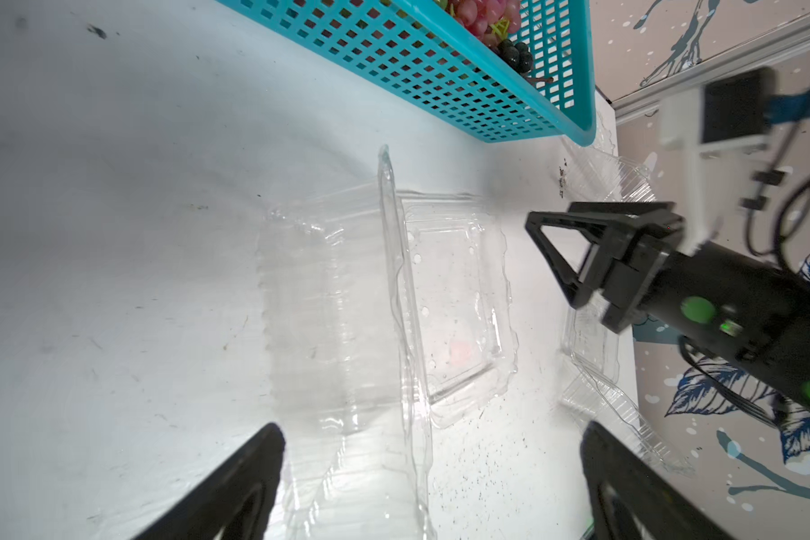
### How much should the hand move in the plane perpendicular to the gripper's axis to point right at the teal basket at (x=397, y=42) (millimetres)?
left: 21mm / up: 119mm

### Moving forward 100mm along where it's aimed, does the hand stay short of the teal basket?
yes

